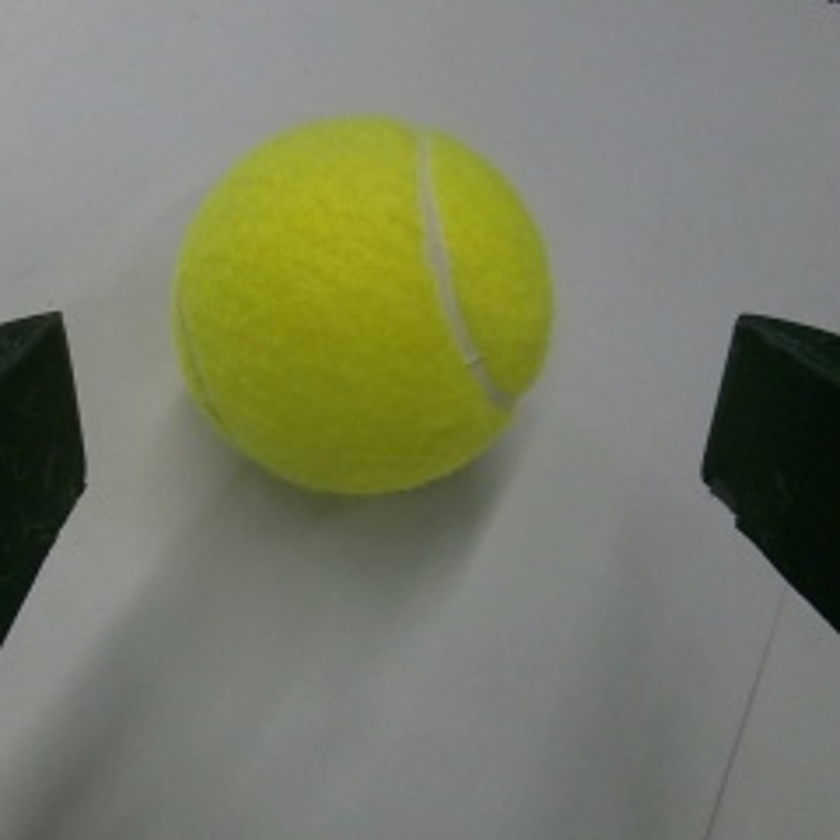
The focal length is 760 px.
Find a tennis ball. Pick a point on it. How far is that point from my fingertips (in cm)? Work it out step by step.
Where the fingertips would meet: pixel (379, 387), depth ≈ 10.8 cm
Tennis ball: pixel (365, 288), depth ≈ 10.8 cm
Forward = object depth - fingertip depth = 10.8 - 10.8 = 0.0 cm
Right of the fingertips ≈ -0.2 cm
Down from the fingertips ≈ -1.4 cm
Distance = √(forward² + right² + down²) = √(0.0² + (-0.2)² + (-1.4)²) = 1.4 cm
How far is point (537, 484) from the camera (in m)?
0.16
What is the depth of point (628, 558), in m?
0.16
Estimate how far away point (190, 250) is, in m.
0.12
